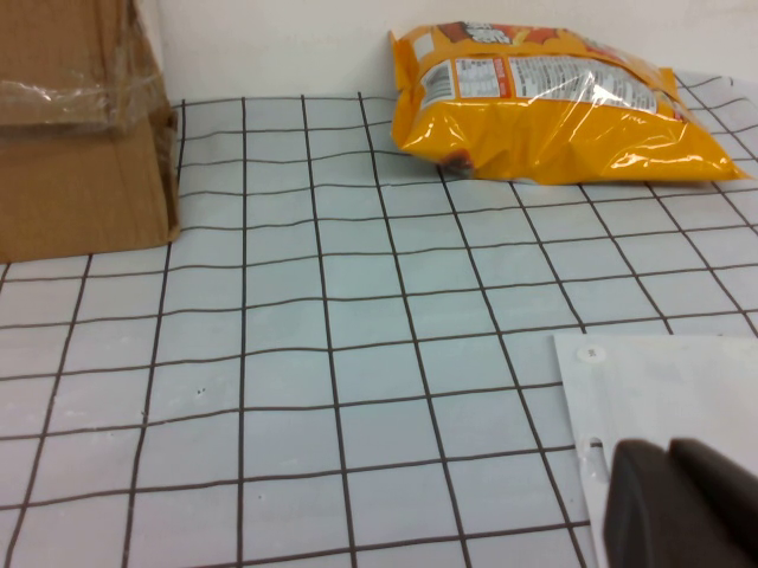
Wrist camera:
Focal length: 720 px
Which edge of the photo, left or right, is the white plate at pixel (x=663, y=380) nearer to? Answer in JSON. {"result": "right"}
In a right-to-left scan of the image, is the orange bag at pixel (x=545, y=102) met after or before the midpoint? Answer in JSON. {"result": "before"}
